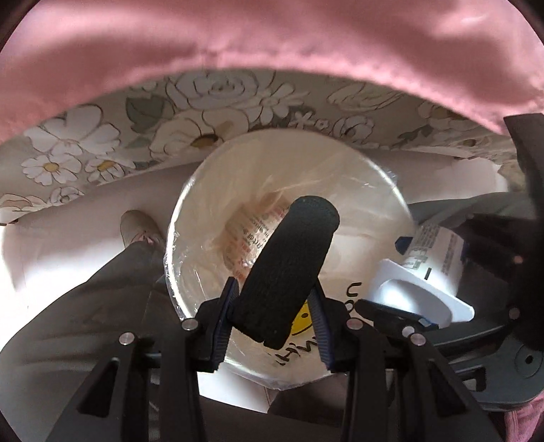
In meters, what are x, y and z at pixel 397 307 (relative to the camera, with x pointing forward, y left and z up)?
(0.104, -0.073, -0.049)

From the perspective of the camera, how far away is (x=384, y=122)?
0.18m

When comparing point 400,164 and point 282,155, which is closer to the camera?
point 282,155

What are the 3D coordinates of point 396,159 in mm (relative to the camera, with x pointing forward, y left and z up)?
(507, -336, 169)

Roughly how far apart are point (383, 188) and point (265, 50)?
7.42 inches

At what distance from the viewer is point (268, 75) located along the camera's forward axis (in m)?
0.11

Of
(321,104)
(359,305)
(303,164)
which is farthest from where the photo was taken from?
(303,164)

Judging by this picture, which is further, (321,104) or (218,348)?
(321,104)

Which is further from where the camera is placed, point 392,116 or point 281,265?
point 392,116

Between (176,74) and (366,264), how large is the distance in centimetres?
29.9

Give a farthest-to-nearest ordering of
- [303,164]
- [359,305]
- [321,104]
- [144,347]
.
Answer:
[303,164]
[321,104]
[359,305]
[144,347]

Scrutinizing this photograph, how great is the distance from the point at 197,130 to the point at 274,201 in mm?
242

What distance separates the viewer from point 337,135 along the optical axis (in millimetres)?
206

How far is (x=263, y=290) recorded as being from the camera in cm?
9.0

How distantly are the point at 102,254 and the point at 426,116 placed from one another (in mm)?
628

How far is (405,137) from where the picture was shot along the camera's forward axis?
0.639ft

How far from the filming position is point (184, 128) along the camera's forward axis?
5.65 inches

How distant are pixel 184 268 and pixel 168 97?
0.14m

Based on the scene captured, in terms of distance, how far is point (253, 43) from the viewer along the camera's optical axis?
0.06 m

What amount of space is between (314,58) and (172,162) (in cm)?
16.9

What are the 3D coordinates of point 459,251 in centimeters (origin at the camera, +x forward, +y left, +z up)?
(10.0, -12.1, -1.8)

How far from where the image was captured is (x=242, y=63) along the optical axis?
0.234 ft

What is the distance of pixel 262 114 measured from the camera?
0.17m
